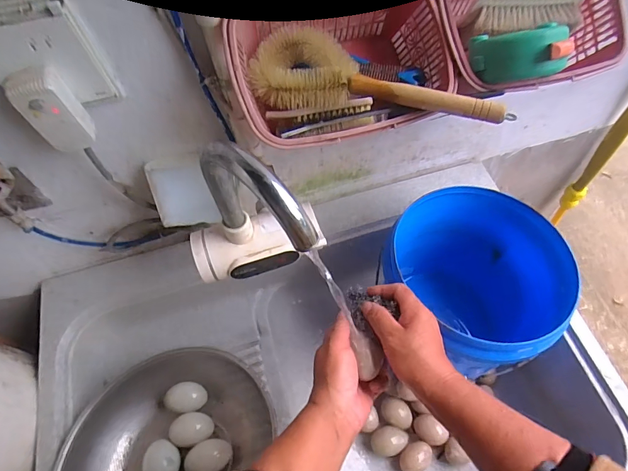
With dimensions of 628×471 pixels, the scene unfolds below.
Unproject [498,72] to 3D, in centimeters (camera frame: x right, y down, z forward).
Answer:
(18.2, -16.1, 36.0)

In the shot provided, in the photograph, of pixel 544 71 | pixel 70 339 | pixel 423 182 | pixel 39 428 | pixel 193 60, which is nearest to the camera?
pixel 544 71

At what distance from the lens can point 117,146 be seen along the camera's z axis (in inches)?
18.47

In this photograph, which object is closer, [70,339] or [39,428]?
[39,428]

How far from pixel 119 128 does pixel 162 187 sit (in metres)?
0.094

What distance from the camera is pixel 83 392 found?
58.9 cm

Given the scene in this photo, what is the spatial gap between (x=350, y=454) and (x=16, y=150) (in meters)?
0.641

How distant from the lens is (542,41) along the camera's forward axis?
0.333 metres

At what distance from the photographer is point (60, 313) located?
0.606 m

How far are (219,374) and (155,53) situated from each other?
439 mm

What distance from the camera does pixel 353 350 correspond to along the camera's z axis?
40.3 cm

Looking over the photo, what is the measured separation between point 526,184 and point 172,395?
2.798 feet

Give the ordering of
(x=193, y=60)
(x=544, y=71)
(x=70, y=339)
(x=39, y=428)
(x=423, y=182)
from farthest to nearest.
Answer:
(x=423, y=182) → (x=70, y=339) → (x=39, y=428) → (x=193, y=60) → (x=544, y=71)

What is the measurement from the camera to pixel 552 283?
0.539m

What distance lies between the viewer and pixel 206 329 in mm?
687

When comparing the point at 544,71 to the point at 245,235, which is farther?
the point at 245,235

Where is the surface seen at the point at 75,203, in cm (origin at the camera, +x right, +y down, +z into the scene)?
(-31.9, -4.3, 54.4)

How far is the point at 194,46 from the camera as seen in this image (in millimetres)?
396

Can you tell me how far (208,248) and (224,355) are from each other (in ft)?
0.695

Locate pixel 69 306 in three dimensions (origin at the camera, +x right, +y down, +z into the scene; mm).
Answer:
(-369, 109, 612)

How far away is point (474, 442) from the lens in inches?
12.75

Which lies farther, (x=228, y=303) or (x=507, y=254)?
(x=228, y=303)

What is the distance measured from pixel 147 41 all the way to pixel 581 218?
1.862 m
